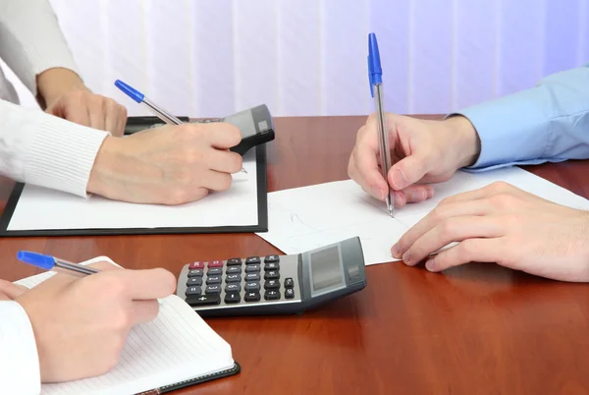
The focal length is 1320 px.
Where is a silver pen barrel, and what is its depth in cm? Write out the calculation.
Position in the image: (383, 141)
Endpoints: (377, 84), (391, 215)
Size in the image = sqrt((391 - 377)^2 + (215 - 84)^2) = 132 px
Real size: about 11.5 cm
Depth = focal length * real size / size in the image = 1320 * 11.5 / 132 = 115.0 cm
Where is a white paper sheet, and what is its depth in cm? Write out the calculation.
Position in the image: (139, 214)
Endpoints: (12, 216), (255, 202)
Size in the image = sqrt((255 - 12)^2 + (216 - 202)^2) = 243 px
Real size: about 21.1 cm
Depth = focal length * real size / size in the image = 1320 * 21.1 / 243 = 114.6 cm
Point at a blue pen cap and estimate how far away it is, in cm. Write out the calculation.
Position in the image: (374, 63)
Endpoints: (372, 33), (373, 95)
Size in the image = sqrt((373 - 372)^2 + (95 - 33)^2) = 62 px
Real size: about 5.3 cm
Depth = focal length * real size / size in the image = 1320 * 5.3 / 62 = 112.8 cm
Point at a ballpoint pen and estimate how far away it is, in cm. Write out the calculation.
Position in the image: (380, 110)
Endpoints: (370, 33), (392, 214)
Size in the image = sqrt((392 - 370)^2 + (214 - 33)^2) = 182 px
Real size: about 15.5 cm
Depth = focal length * real size / size in the image = 1320 * 15.5 / 182 = 112.4 cm
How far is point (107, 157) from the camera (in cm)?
118.1
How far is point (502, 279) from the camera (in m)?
1.01
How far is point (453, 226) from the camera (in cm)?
102.3
